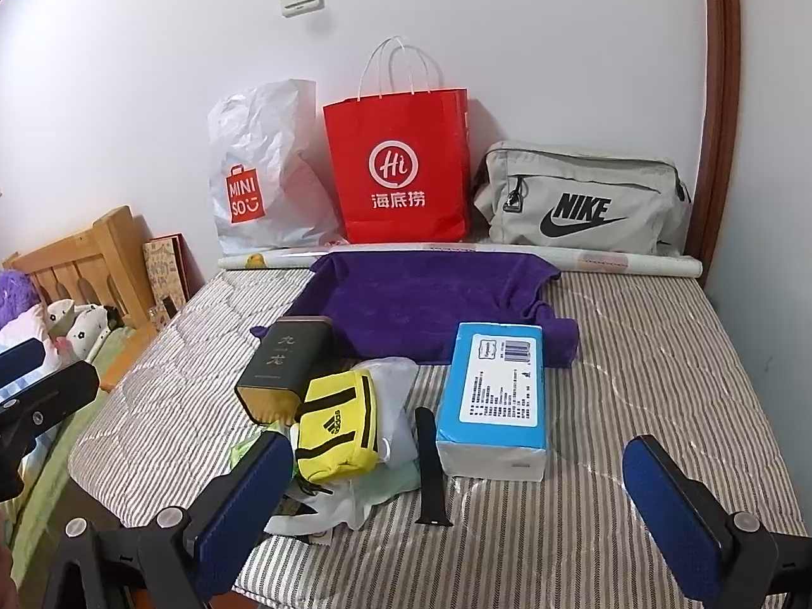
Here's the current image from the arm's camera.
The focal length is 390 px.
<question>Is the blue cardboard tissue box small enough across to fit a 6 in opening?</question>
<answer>Yes</answer>
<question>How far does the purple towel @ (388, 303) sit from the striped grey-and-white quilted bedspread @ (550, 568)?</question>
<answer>~15.9 in</answer>
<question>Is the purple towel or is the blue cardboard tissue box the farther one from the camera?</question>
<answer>The purple towel</answer>
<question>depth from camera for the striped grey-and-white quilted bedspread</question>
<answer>~10.2 in</answer>
